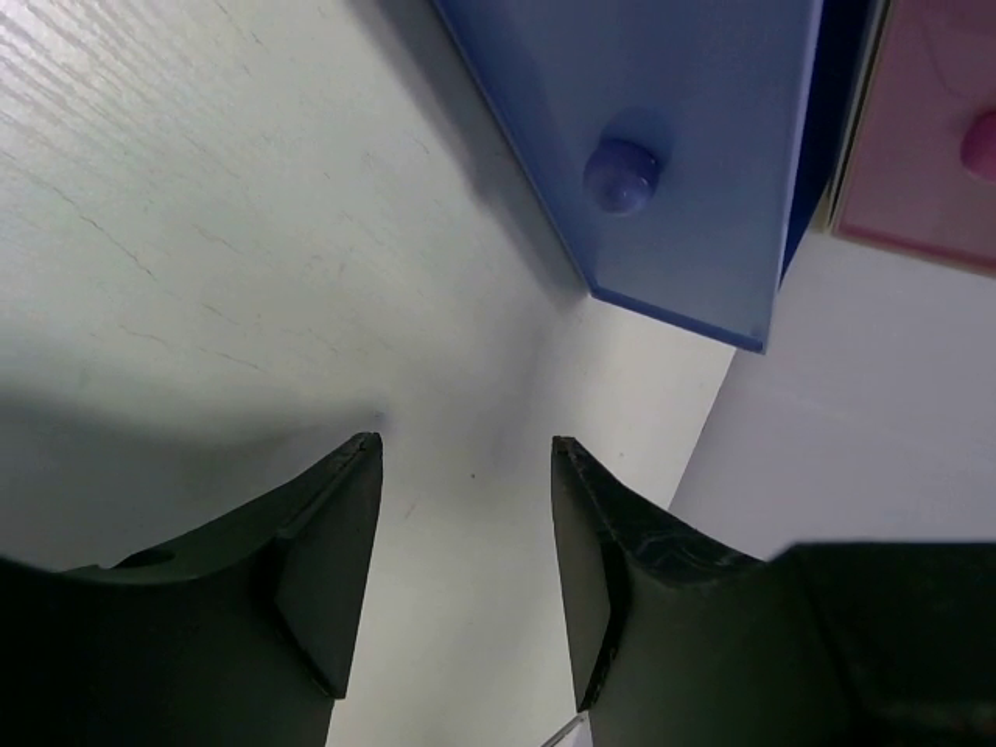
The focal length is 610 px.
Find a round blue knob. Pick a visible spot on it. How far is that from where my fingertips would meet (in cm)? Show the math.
Where the fingertips would meet: at (464, 448), depth ≈ 14.9 cm
Round blue knob: at (620, 171), depth ≈ 15.1 cm
Forward = object depth - fingertip depth = 15.1 - 14.9 = 0.2 cm
Right of the fingertips ≈ 3.8 cm
Down from the fingertips ≈ -6.8 cm
Total distance = √(forward² + right² + down²) = √(0.2² + 3.8² + (-6.8)²) = 7.8 cm
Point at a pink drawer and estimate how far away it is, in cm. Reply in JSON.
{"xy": [911, 195], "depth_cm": 20.1}
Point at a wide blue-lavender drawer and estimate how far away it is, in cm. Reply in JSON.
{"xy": [696, 84], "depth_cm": 12.2}
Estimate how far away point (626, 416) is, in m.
0.419
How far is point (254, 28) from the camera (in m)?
0.102
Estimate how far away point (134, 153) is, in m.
0.093
